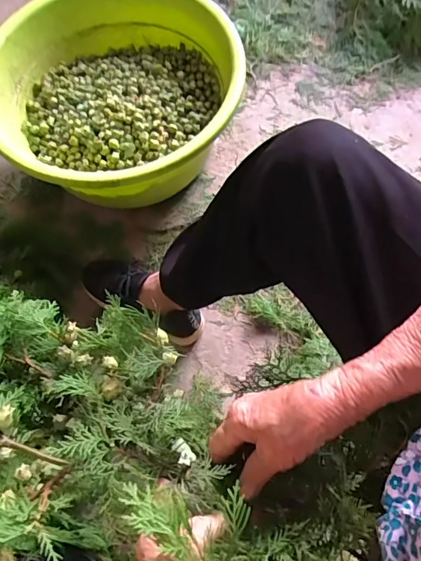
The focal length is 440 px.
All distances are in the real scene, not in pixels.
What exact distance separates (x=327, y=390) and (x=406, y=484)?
8.5 centimetres

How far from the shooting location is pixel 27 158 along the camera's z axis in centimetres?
68.7

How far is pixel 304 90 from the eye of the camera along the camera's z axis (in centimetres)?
95.7

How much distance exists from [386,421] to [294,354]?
0.201m

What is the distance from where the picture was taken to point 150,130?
787 millimetres

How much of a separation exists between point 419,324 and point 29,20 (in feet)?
2.803

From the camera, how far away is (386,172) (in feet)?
1.274

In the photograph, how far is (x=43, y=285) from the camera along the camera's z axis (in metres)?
0.770

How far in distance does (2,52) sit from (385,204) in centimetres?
74.7

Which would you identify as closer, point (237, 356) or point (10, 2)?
point (237, 356)

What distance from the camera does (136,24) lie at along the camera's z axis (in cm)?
87.4

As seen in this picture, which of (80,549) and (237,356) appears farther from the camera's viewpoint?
(237,356)

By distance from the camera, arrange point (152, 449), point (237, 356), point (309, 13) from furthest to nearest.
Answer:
point (309, 13) → point (237, 356) → point (152, 449)

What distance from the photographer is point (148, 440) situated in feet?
1.215

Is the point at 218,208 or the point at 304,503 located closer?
the point at 304,503

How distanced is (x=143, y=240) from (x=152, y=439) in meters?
0.514

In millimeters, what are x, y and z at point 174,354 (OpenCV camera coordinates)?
(-32, 68, 395)

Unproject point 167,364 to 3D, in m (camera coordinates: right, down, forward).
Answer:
(-0.039, 0.077, 0.392)

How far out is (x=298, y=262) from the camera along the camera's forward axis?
1.384 feet

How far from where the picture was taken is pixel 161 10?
836mm

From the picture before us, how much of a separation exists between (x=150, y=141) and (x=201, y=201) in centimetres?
15.0

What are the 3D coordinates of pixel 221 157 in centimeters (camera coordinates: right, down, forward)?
(2.2, -24.9, 90.0)

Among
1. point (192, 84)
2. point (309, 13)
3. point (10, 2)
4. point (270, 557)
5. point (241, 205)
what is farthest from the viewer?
point (10, 2)
